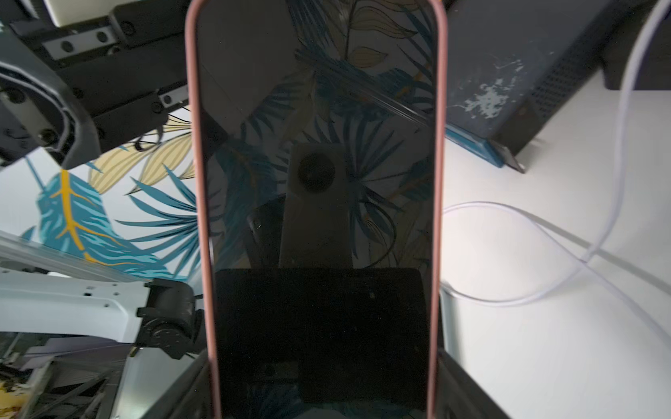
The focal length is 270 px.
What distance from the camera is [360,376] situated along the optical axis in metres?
0.089

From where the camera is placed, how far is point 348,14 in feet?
0.243

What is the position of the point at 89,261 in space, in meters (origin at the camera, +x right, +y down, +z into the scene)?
(-0.606, 0.119, 0.635)

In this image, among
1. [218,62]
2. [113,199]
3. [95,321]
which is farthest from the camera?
[113,199]

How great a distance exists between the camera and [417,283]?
0.285ft

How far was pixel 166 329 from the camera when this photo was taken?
36.3 cm

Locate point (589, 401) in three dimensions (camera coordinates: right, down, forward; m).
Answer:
(0.149, 0.105, 0.165)

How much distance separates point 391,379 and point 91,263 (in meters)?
0.832

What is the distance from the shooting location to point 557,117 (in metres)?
0.249

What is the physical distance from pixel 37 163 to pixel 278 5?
0.719 m

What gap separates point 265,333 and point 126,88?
7.23 inches

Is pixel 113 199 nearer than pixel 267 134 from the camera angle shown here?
No

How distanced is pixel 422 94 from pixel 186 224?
2.369 feet

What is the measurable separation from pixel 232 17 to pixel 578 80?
0.291 meters

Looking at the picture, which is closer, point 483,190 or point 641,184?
point 641,184

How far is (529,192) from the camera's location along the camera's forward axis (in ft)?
0.783

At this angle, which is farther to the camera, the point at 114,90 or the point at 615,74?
the point at 615,74

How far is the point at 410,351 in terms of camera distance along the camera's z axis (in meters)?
0.089

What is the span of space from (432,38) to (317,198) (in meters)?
0.053

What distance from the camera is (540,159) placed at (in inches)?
9.60

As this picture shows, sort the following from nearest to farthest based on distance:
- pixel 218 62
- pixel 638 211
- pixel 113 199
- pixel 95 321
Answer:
pixel 218 62 < pixel 638 211 < pixel 95 321 < pixel 113 199

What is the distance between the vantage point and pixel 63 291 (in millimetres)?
316

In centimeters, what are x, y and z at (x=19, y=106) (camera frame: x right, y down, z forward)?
(-16.6, -5.0, 13.4)
